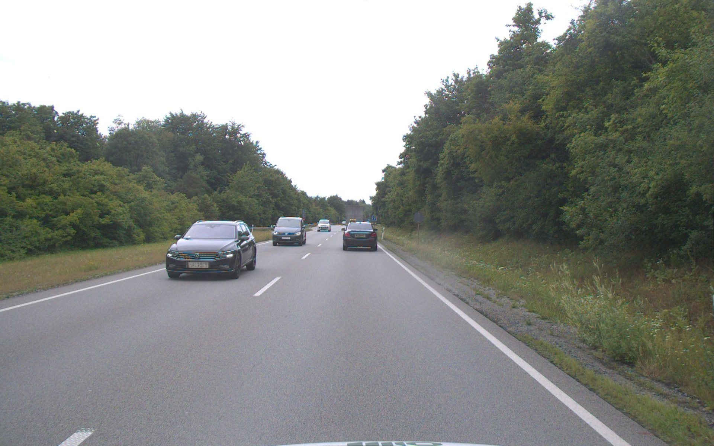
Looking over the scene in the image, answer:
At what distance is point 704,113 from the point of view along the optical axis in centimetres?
1026

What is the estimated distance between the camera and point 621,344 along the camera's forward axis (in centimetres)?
685

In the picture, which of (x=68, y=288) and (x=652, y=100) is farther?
(x=652, y=100)

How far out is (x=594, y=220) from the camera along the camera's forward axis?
1514 centimetres

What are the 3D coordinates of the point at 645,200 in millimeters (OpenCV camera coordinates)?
(6170, -401, 13109)

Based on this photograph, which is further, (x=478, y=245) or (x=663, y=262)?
(x=478, y=245)

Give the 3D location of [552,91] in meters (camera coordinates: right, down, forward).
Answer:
(6.10, -3.91, 19.29)

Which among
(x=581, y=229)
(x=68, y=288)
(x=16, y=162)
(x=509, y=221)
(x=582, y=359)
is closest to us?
(x=582, y=359)

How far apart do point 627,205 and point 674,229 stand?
1.09 m

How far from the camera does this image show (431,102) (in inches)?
1919

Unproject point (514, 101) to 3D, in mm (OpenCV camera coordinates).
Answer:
(5574, -4118, 22024)

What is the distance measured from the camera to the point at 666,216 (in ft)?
42.2

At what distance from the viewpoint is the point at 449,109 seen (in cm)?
4683

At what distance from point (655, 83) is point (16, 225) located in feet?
99.8

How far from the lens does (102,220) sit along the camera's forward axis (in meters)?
38.6

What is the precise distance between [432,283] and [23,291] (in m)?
9.08

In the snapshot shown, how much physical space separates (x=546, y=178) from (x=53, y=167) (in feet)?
105

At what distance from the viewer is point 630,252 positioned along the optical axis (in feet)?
50.8

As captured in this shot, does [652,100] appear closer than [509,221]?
Yes

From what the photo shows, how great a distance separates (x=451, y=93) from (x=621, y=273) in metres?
34.3

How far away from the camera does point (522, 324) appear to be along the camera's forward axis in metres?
9.31

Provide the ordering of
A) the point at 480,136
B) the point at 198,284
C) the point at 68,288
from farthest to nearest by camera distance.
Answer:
1. the point at 480,136
2. the point at 198,284
3. the point at 68,288

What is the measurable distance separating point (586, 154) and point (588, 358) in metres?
12.2
